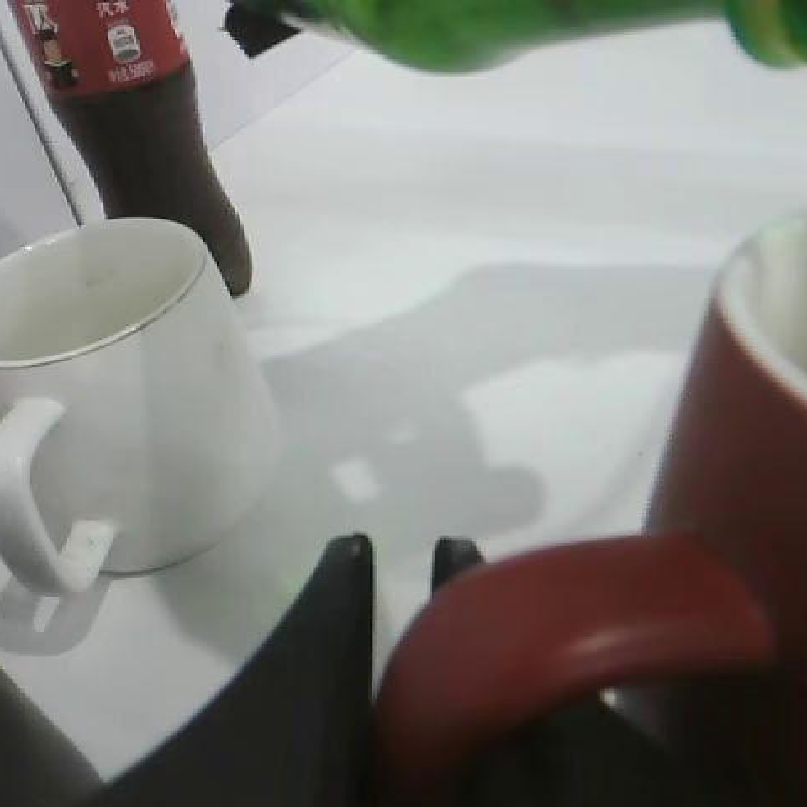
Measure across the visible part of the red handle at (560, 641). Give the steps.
Physical size ~ 3.4 cm
Endpoints: (378, 720), (730, 568)
Size in pixels = sqrt((730 - 378)**2 + (720 - 568)**2) = 383 px
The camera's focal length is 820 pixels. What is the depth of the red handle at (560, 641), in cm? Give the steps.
Distance from the camera = focal length * physical size / size in pixels = 820 * 3.4 / 383 = 7.3 cm
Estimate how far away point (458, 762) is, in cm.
7.0
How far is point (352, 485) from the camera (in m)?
0.286
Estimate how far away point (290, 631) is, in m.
0.090
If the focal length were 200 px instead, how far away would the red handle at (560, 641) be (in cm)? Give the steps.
Distance from the camera = focal length * physical size / size in pixels = 200 * 3.4 / 383 = 1.8 cm
